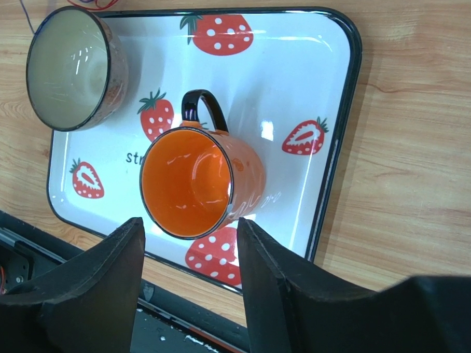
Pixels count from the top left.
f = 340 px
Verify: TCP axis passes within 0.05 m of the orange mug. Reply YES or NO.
NO.

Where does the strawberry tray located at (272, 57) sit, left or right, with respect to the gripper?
Right.

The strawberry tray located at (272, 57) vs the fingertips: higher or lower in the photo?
Higher.

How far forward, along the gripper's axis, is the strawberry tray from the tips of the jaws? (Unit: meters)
About 0.205 m.

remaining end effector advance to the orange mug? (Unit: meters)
About 0.141 m.

